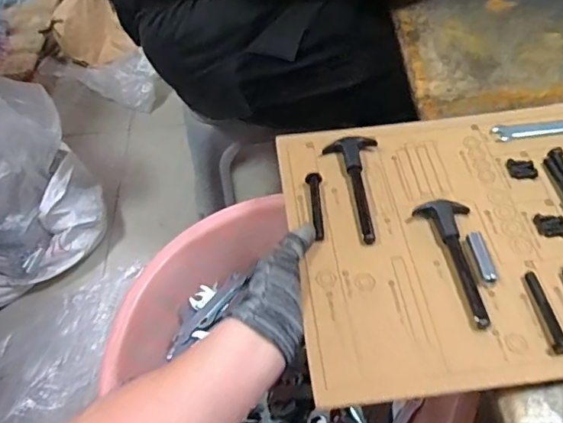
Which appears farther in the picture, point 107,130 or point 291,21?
point 107,130

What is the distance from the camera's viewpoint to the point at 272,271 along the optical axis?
45.3 cm

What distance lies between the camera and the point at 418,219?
513 mm

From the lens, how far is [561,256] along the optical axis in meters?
0.48

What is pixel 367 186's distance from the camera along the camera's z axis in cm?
54.3

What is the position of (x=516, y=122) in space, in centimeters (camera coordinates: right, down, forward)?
(26.4, -10.0, 58.9)

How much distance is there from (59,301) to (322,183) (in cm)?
102.5

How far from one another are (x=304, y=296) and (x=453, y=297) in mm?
128

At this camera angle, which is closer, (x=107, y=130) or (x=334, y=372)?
(x=334, y=372)

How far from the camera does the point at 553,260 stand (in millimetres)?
475

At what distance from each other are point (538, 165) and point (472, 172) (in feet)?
0.23

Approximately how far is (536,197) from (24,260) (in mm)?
1216

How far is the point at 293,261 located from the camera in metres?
0.47

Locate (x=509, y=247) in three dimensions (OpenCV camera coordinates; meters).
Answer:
(0.212, 0.033, 0.490)

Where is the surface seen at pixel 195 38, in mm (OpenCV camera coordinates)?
(-133, -273, 867)

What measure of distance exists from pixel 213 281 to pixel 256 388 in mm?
281

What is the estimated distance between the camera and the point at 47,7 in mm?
1979

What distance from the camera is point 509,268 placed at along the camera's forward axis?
18.63 inches

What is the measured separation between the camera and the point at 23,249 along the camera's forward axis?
4.414 ft

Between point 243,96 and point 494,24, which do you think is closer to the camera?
point 494,24

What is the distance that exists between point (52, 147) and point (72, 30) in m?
0.76

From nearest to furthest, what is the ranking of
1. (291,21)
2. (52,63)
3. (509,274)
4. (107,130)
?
1. (509,274)
2. (291,21)
3. (107,130)
4. (52,63)

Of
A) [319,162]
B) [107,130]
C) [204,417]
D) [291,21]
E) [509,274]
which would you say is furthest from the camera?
[107,130]
